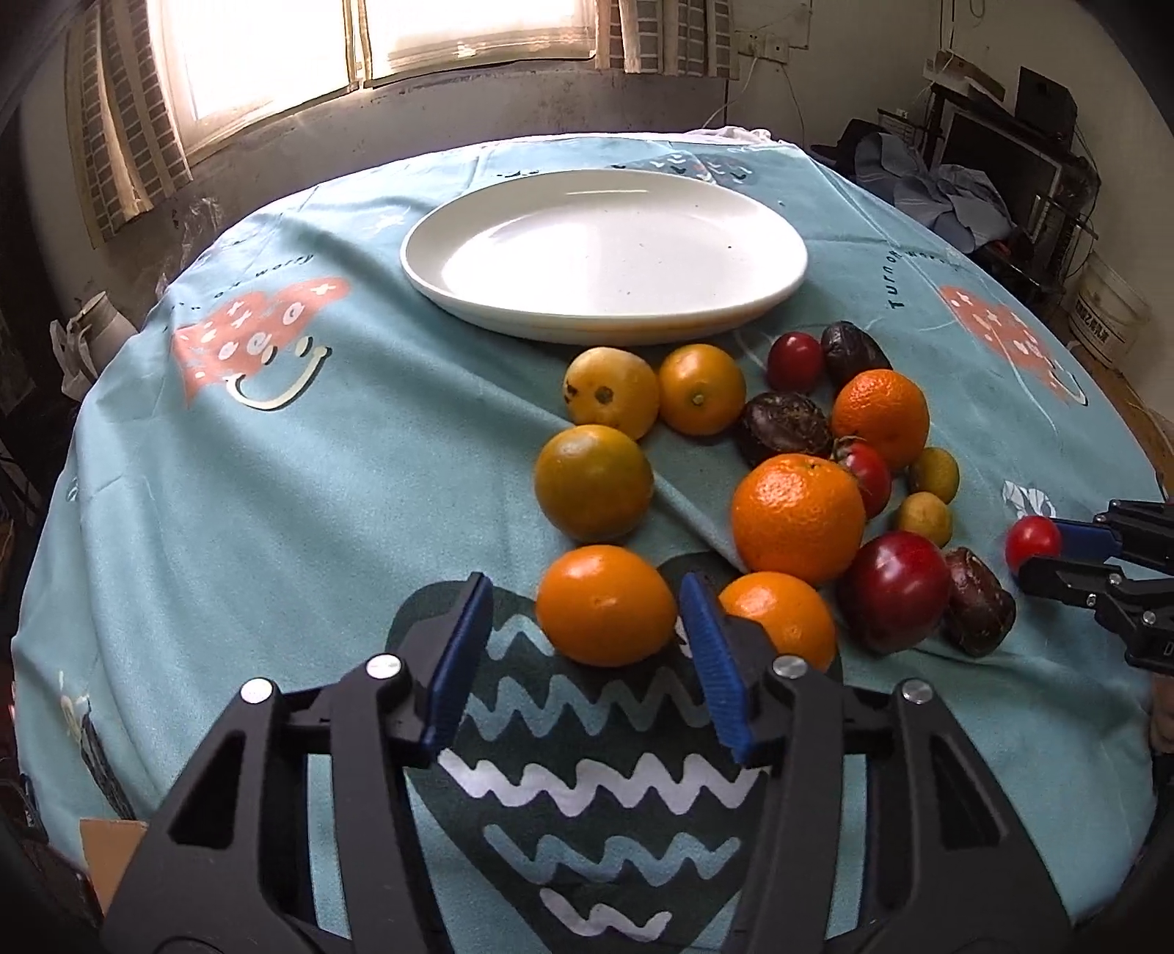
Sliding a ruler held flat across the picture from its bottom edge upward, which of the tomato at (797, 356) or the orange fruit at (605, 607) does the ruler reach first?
the orange fruit

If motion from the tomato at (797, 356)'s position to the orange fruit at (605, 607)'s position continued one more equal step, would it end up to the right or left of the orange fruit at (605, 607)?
left

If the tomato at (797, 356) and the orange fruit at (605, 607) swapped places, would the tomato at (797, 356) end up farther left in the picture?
yes

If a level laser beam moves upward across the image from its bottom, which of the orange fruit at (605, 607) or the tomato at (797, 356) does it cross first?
the orange fruit

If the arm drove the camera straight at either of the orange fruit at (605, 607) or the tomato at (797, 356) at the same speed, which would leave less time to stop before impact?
the orange fruit

